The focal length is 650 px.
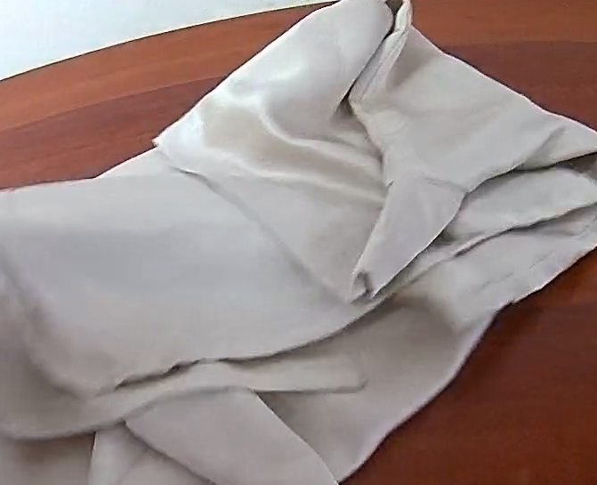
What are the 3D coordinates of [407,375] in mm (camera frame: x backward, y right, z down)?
(-280, 48, 56)

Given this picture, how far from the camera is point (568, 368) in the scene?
278mm

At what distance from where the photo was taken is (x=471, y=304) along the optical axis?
288 mm

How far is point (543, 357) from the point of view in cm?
28.4

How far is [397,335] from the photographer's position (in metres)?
0.29

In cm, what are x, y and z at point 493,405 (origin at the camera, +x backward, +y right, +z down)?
(-27.2, 8.5, 6.8)

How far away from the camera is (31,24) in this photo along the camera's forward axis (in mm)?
575

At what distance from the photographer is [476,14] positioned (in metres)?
0.51

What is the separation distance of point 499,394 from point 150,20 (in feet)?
1.53

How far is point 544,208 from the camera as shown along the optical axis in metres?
0.31

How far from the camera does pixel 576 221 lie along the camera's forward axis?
0.32 metres

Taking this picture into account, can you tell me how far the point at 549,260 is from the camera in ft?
1.01

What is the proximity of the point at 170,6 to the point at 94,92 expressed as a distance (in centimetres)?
10.8

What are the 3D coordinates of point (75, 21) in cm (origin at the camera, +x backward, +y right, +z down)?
(-57.8, -20.3, -21.7)

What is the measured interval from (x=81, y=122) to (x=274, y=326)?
302 millimetres

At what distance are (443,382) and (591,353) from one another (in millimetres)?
73
